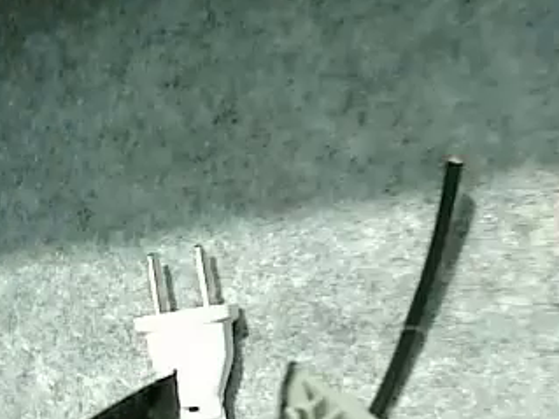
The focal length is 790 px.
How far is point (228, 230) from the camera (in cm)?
19.5
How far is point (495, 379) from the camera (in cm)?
17.5
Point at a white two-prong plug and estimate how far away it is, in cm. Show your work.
Location: (191, 339)
Endpoints: (156, 373), (232, 342)
Size in pixels = √((232 - 156)² + (373 - 342)²) = 82 px
Real size ≈ 2.0 cm
Distance = focal length · real size / size in pixels = 790 · 2.0 / 82 = 19.3 cm
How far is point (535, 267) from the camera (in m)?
0.174
